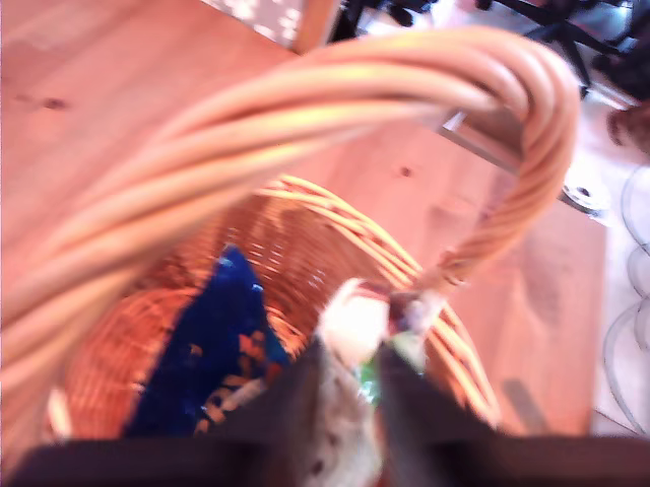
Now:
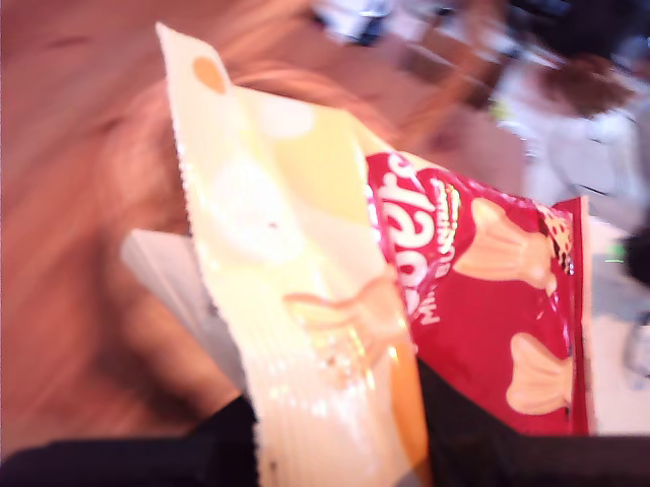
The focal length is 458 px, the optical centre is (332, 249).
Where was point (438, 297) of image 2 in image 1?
out of view
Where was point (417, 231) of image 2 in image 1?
out of view
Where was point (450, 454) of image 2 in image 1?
on the gripper
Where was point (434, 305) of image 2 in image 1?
out of view
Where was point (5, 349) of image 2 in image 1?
out of view
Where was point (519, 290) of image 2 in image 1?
out of view
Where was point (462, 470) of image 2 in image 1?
on the gripper
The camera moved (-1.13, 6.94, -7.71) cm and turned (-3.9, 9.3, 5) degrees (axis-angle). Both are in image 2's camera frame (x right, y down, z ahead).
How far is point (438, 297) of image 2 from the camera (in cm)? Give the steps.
In image 1: out of view, so can't triangulate
Depth ≈ 13.7 cm
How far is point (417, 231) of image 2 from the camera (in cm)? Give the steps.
In image 1: out of view, so can't triangulate
Depth ≈ 12.9 cm
